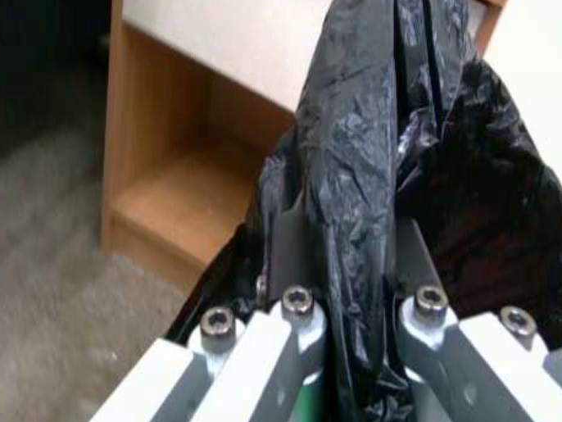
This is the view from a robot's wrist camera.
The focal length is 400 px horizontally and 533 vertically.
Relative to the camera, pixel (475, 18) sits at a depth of 35.5 cm.
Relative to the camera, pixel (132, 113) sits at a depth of 54.8 cm.
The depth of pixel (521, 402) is 6.4 cm.
